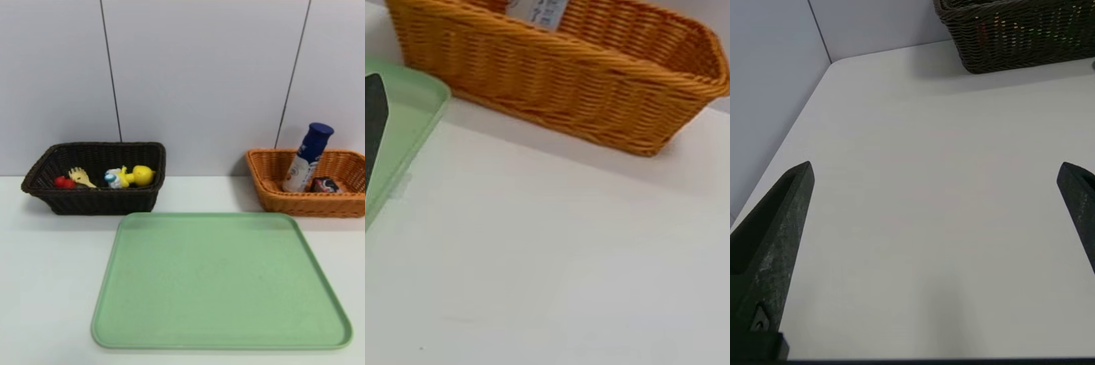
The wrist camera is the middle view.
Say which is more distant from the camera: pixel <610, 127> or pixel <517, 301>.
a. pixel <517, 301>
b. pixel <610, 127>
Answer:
b
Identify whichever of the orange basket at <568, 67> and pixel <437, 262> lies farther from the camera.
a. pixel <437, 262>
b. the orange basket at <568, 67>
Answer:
b
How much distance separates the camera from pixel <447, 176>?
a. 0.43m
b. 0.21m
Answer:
a
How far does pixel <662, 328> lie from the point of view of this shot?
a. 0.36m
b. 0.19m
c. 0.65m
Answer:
a
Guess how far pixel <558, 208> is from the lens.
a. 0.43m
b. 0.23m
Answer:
a
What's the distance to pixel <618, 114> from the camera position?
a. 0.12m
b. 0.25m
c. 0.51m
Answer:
c
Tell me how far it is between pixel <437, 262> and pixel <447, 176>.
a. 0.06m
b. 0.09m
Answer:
b
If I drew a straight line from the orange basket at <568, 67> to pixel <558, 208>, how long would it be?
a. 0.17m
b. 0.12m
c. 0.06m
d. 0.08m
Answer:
b
